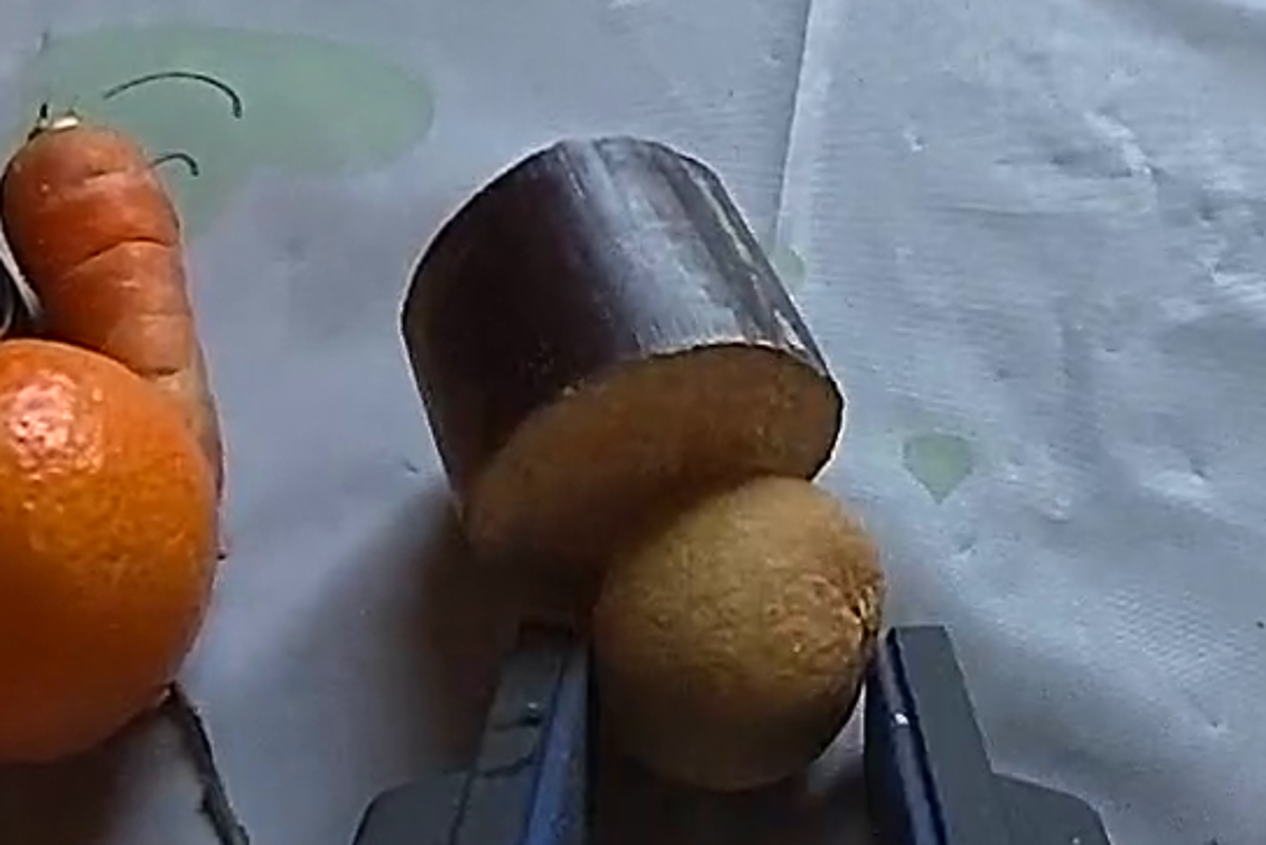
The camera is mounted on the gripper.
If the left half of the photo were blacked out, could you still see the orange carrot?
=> No
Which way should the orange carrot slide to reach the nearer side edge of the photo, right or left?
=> Left
